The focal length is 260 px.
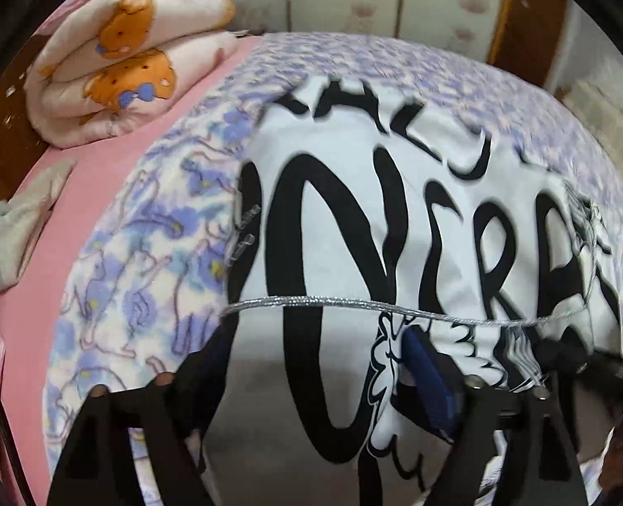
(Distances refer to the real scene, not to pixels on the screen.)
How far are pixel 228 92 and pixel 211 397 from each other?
0.441 meters

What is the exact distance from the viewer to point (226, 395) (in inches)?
3.07

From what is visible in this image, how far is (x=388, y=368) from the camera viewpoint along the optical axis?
97 mm

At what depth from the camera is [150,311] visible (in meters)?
0.167

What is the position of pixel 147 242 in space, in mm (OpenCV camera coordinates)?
(-146, -11, 194)

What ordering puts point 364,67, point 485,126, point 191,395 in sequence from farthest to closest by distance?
point 364,67 > point 485,126 > point 191,395

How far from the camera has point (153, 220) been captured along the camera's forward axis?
8.05 inches

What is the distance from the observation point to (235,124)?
28.3cm

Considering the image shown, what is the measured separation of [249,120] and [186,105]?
0.624 feet

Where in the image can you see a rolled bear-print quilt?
(123, 64)

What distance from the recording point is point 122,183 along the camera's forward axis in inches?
10.17

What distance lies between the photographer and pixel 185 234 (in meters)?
0.198

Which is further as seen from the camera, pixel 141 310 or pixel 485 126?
pixel 485 126

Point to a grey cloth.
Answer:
(18,230)

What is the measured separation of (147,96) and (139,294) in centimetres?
40.7

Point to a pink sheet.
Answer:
(89,180)

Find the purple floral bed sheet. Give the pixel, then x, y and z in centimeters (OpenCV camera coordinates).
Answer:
(160, 272), at (-12.3, 1.5, 18.2)

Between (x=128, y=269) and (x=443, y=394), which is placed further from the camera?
(x=128, y=269)

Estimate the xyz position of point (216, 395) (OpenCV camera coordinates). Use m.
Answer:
(-0.033, 0.049, 0.074)

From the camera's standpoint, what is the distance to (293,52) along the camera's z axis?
19.42 inches

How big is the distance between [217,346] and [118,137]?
50.5cm
